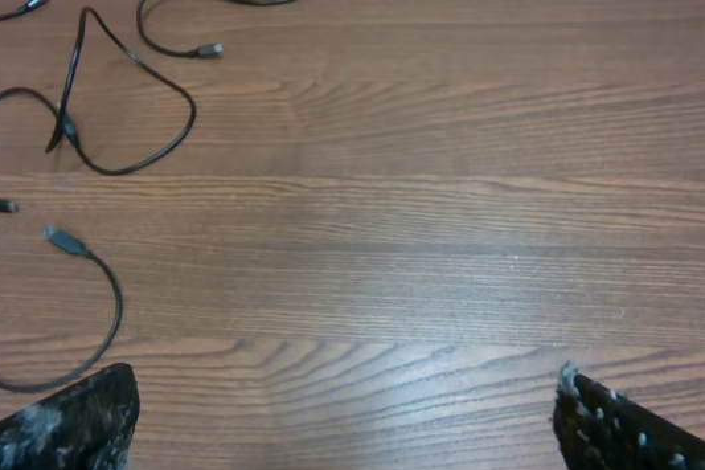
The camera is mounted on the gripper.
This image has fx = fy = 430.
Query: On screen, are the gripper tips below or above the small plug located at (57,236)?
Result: below
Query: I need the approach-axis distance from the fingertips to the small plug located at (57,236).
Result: 28.9 centimetres
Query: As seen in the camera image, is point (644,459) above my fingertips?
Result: no
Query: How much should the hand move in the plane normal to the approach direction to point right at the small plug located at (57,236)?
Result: 27.6 centimetres to the left, then 10.2 centimetres down
